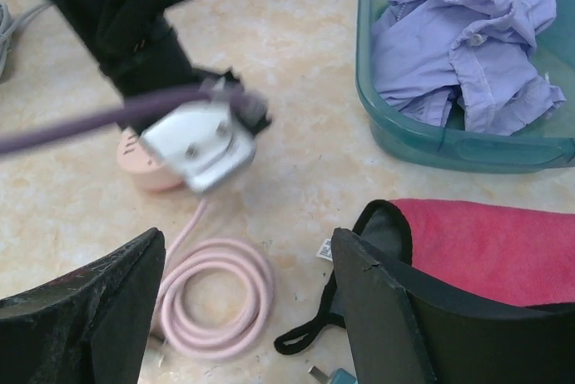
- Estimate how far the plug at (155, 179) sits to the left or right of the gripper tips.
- 101 mm to the left
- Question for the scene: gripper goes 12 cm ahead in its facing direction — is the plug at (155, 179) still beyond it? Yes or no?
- yes
